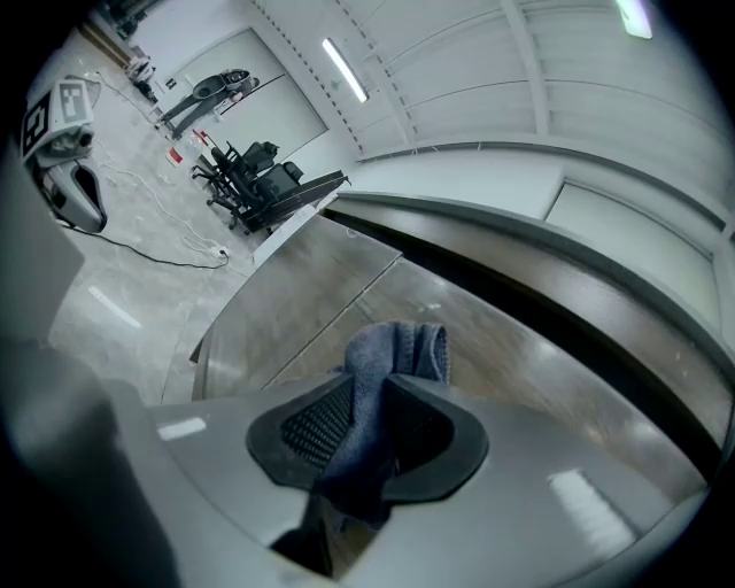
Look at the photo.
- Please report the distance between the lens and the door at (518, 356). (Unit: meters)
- 0.082 meters
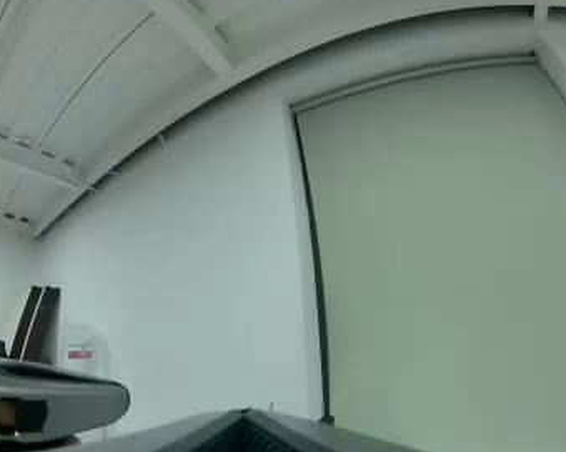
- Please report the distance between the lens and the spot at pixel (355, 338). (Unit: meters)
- 0.996 meters
